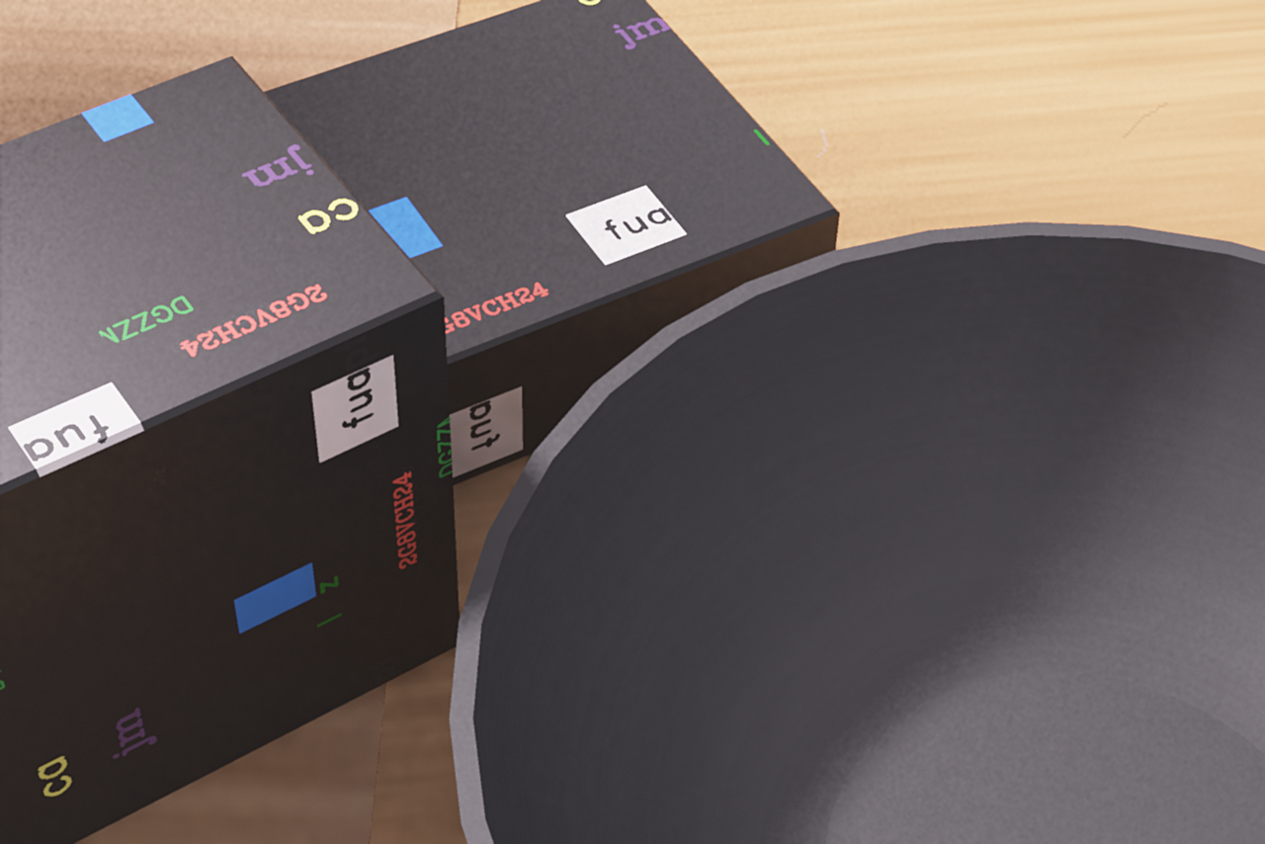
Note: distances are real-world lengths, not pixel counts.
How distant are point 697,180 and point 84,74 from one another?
136mm

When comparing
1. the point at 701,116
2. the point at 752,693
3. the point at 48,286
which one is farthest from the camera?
the point at 701,116

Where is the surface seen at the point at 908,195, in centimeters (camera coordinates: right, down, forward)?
(5.2, -4.3, 44.7)

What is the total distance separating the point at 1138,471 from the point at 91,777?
0.17 m

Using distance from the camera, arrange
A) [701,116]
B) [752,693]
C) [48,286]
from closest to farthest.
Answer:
[48,286] < [752,693] < [701,116]

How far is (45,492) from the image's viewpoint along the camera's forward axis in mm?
295

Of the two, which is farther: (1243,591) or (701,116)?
(701,116)

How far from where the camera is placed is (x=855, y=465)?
1.215ft

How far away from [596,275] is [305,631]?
0.08m

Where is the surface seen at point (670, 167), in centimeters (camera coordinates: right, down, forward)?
(0.6, -4.3, 40.4)

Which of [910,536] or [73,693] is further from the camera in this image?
[910,536]

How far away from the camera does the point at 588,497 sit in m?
0.34

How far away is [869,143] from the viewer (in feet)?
1.50

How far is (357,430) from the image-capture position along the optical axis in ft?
1.06

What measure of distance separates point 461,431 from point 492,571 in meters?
0.07

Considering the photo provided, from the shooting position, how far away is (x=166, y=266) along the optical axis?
12.49 inches

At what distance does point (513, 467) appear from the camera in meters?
0.40

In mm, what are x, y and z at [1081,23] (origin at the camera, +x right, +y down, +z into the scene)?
(91, -81, 483)

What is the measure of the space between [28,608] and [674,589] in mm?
96

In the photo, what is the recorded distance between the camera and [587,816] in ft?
1.06

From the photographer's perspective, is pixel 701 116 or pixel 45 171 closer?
pixel 45 171

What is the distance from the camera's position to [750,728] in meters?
0.35
